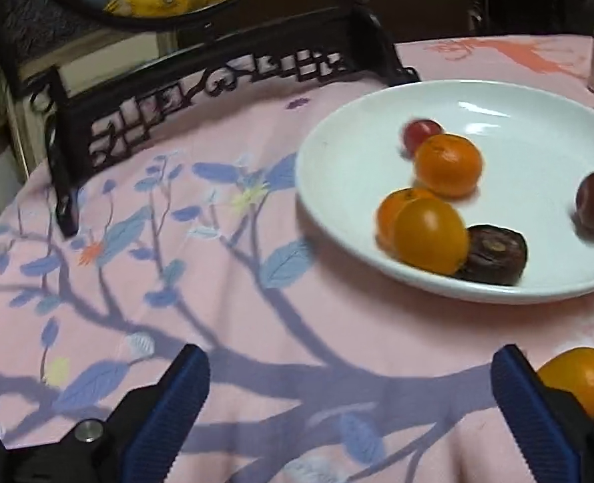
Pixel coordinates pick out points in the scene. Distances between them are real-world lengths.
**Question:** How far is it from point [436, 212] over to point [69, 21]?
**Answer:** About 140.0 cm

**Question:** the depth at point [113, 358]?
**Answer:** About 21.7 cm

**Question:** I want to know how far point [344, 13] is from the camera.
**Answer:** About 40.5 cm

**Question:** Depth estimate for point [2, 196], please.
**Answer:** About 113.5 cm

